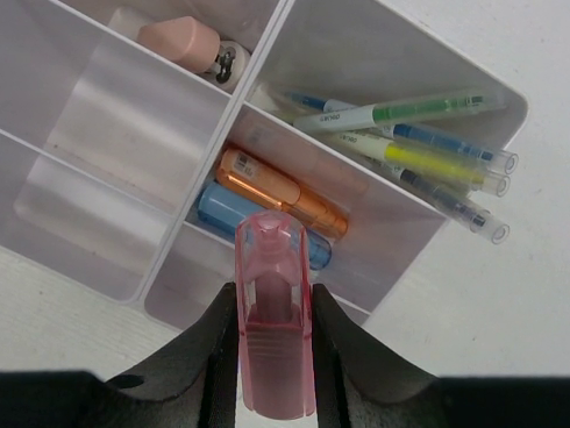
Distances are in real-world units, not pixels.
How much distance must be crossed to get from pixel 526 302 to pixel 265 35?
0.265 metres

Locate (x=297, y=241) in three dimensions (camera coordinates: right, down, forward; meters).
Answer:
(0.003, 0.008, 0.132)

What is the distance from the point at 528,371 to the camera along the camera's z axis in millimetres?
317

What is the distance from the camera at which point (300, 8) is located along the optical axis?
162mm

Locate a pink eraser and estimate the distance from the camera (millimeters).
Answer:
(179,40), 210 millimeters

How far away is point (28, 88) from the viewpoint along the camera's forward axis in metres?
0.213

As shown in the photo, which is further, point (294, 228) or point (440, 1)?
point (440, 1)

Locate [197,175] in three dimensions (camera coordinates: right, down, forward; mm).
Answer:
(-34, -15, 178)

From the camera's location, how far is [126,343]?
273 mm

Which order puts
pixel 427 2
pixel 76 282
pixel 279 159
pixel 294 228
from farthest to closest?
pixel 427 2
pixel 279 159
pixel 76 282
pixel 294 228

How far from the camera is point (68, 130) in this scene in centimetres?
26.2

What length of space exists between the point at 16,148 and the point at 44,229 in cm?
5.5

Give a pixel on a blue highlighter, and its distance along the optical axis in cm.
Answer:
(222, 207), 25.8 cm

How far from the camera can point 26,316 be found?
10.36 inches

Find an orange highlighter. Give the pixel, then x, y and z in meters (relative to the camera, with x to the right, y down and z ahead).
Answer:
(277,191), at (-0.004, -0.013, 0.260)

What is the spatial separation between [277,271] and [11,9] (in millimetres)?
144

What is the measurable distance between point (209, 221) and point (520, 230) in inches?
8.31

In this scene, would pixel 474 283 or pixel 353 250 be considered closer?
pixel 353 250

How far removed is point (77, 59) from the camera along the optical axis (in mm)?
246

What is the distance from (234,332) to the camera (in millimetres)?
110
